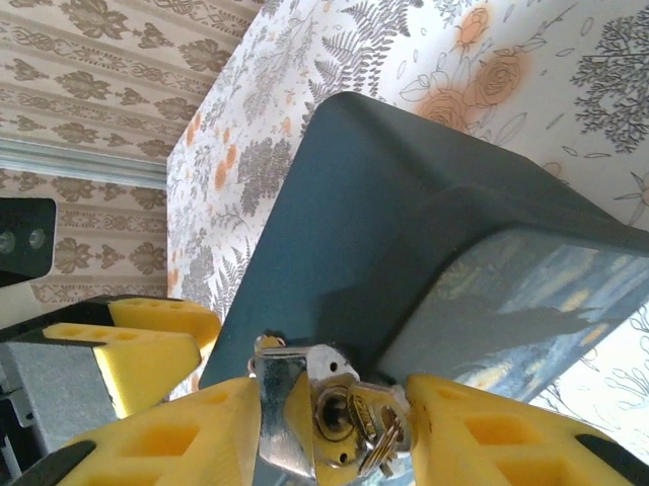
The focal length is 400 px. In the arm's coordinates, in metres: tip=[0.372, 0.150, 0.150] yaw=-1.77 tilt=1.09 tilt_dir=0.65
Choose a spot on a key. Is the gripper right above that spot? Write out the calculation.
Key: at (380, 425)
Going straight down, the gripper lands at: (332, 393)
Gap right in the picture ≈ 0.009 m
Gap up in the picture ≈ -0.006 m
Picture right, in the arm's axes = (cos(yaw), sin(yaw)) = (cos(-1.77), sin(-1.77)) = (-0.198, -0.980)
Picture up, in the arm's axes = (-sin(yaw), cos(yaw)) = (0.980, -0.198)
Move = gap right × picture right + gap up × picture up = 0.009 × (-0.198, -0.980) + (-0.006) × (0.980, -0.198) = (-0.008, -0.008) m
New position = tip + move = (0.372, 0.150) + (-0.008, -0.008) = (0.364, 0.142) m
Distance to move = √((-0.008)² + (-0.008)²) = 0.011 m
Lined up (within 0.02 m)? 0.011 < 0.02, so yes
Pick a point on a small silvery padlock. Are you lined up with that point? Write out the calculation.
Small silvery padlock: at (289, 400)
Going straight down, the gripper lands at: (332, 393)
Gap right in the picture ≈ -0.009 m
Gap up in the picture ≈ -0.002 m
Picture right, in the arm's axes = (cos(yaw), sin(yaw)) = (cos(-1.77), sin(-1.77)) = (-0.198, -0.980)
Picture up, in the arm's axes = (-sin(yaw), cos(yaw)) = (0.980, -0.198)
Move = gap right × picture right + gap up × picture up = -0.009 × (-0.198, -0.980) + (-0.002) × (0.980, -0.198) = (0.000, 0.009) m
New position = tip + move = (0.372, 0.150) + (0.000, 0.009) = (0.372, 0.159) m
Distance to move = √(0.000² + 0.009²) = 0.009 m
Lined up (within 0.02 m)? 0.009 < 0.02, so yes
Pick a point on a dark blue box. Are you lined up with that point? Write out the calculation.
Dark blue box: at (365, 223)
Going straight down, the gripper lands at: (332, 393)
Gap right in the picture ≈ 0.004 m
Gap up in the picture ≈ 0.042 m
Picture right, in the arm's axes = (cos(yaw), sin(yaw)) = (cos(-1.77), sin(-1.77)) = (-0.198, -0.980)
Picture up, in the arm's axes = (-sin(yaw), cos(yaw)) = (0.980, -0.198)
Move = gap right × picture right + gap up × picture up = 0.004 × (-0.198, -0.980) + 0.042 × (0.980, -0.198) = (0.040, -0.012) m
New position = tip + move = (0.372, 0.150) + (0.040, -0.012) = (0.412, 0.138) m
Distance to move = √(0.040² + (-0.012)²) = 0.042 m
Lined up (within 0.02 m)? 0.042 ≥ 0.02, so no
